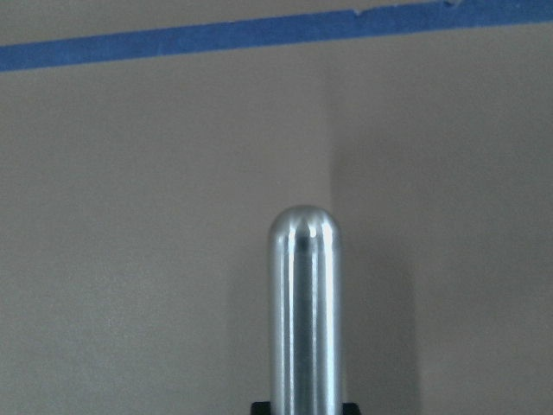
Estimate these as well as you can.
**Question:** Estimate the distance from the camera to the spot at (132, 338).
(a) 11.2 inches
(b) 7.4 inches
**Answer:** (b)

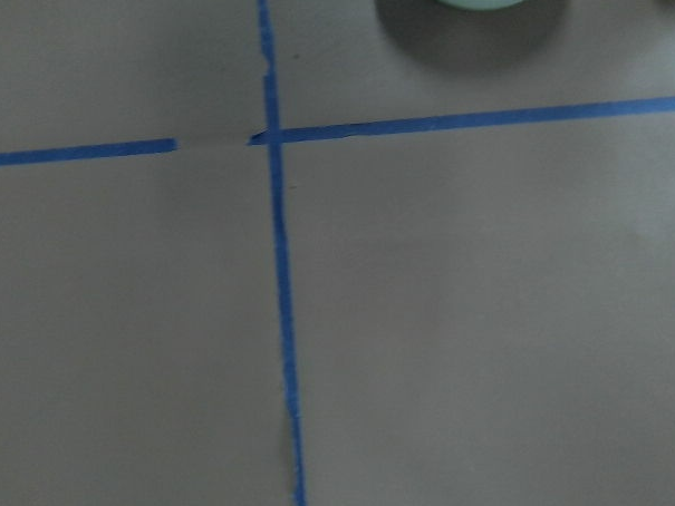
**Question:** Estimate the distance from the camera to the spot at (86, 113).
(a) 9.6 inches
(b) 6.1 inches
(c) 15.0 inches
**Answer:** (c)

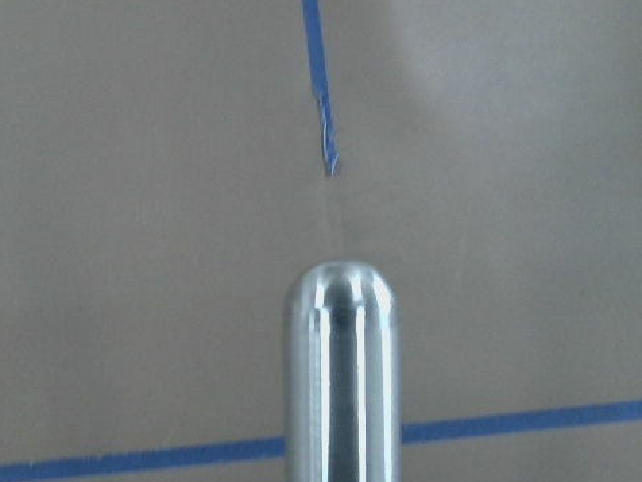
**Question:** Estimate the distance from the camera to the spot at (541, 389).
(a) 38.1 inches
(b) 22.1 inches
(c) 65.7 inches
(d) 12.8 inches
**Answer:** (d)

